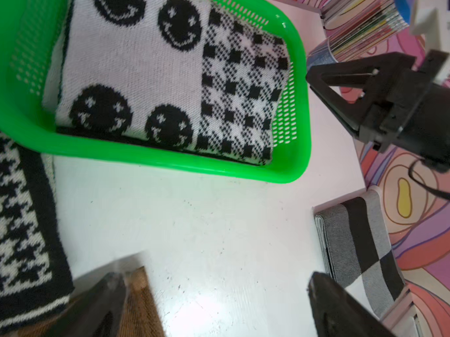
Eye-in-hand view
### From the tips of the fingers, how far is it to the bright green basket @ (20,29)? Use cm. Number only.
25

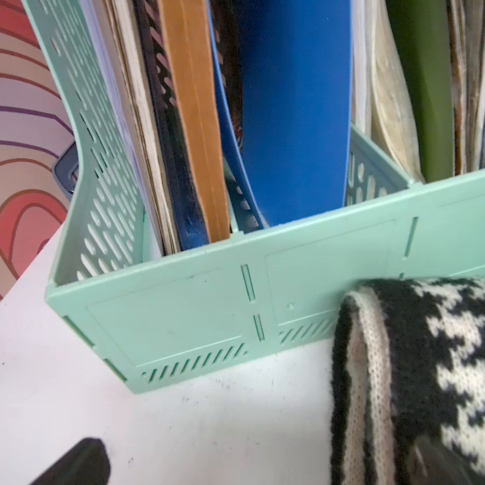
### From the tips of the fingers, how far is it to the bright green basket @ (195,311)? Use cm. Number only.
8

